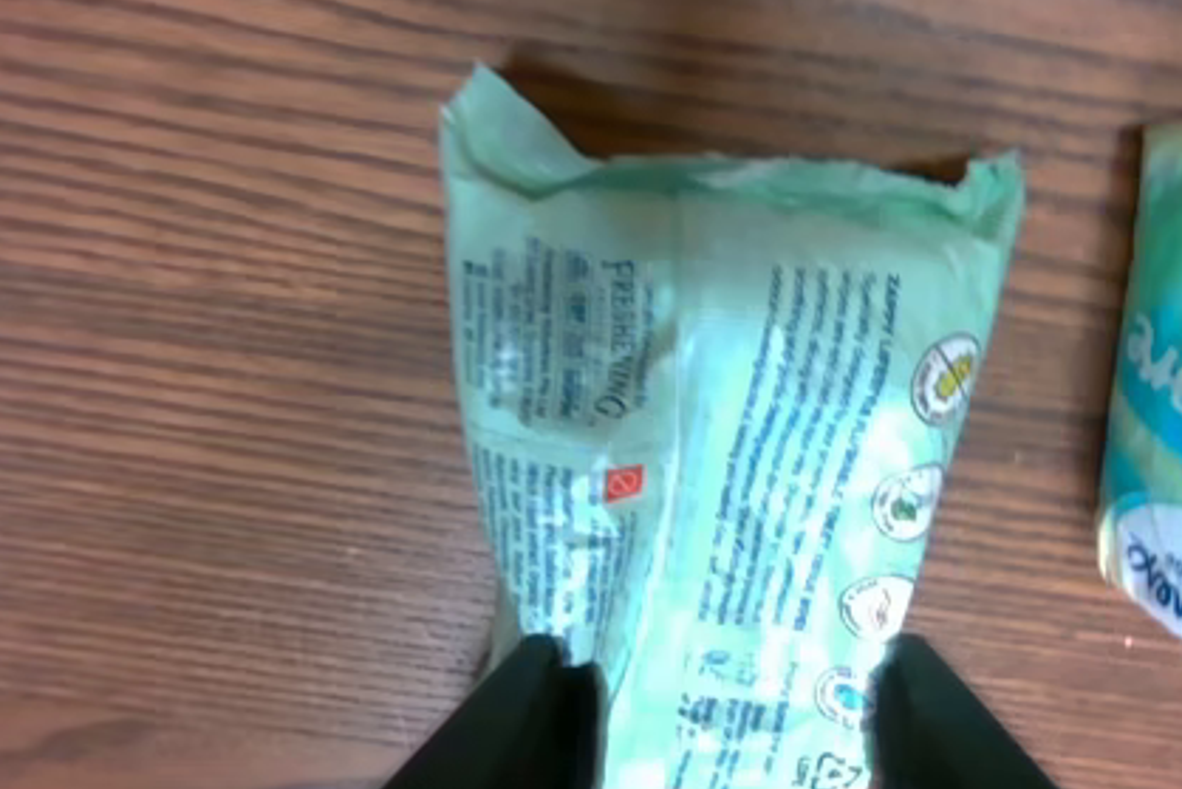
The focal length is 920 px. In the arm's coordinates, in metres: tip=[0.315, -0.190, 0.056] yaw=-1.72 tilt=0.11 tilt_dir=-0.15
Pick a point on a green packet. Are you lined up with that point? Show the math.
Green packet: at (728, 309)
Where the gripper would land: (695, 511)
Offset right in the picture ≈ 0.004 m
Offset up in the picture ≈ 0.031 m
Picture right, in the arm's axes = (cos(yaw), sin(yaw)) = (cos(-1.72), sin(-1.72)) = (-0.149, -0.989)
Picture up, in the arm's axes = (-sin(yaw), cos(yaw)) = (0.989, -0.149)
Move = offset right × picture right + offset up × picture up = 0.004 × (-0.149, -0.989) + 0.031 × (0.989, -0.149) = (0.030, -0.009) m
New position = tip + move = (0.315, -0.190) + (0.030, -0.009) = (0.345, -0.199) m
Distance to move = √(0.030² + (-0.009)²) = 0.031 m
Lined up (within 0.02 m)? 0.031 ≥ 0.02, so no
